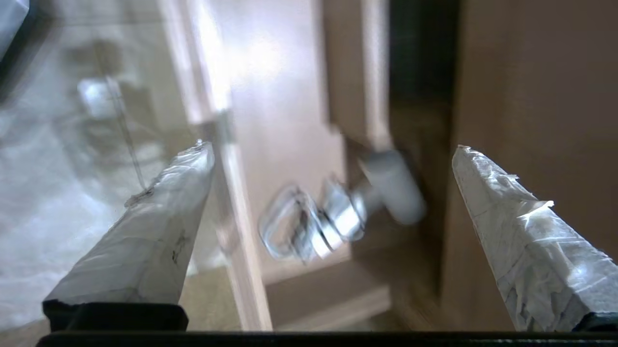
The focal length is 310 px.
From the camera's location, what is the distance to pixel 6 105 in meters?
0.548

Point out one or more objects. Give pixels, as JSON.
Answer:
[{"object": "hair dryer", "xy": [396, 185]}]

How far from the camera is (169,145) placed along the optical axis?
66.9 cm

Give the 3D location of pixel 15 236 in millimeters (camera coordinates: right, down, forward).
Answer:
(-594, 126, 619)

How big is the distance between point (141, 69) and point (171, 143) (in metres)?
0.158

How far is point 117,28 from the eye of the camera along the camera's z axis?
0.571m

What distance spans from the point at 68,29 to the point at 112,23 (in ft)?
0.234

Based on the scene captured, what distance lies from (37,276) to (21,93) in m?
0.385

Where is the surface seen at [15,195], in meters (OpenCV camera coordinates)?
(-0.573, 0.042, 0.596)

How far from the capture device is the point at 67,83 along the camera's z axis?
1.868 ft

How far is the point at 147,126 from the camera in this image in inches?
25.22

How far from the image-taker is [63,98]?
57.4cm

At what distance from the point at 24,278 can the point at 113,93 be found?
44.1 cm

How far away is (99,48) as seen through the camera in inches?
22.46

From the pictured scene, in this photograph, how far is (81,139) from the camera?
0.606m
